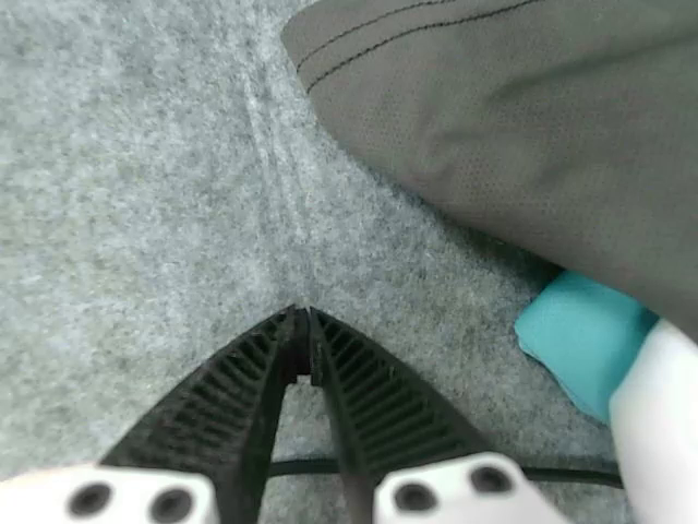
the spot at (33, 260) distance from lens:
145 mm
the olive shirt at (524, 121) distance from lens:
150 mm
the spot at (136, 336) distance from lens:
149 mm
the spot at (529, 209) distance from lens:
146 mm
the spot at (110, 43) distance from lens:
148 mm
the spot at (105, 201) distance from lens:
148 mm
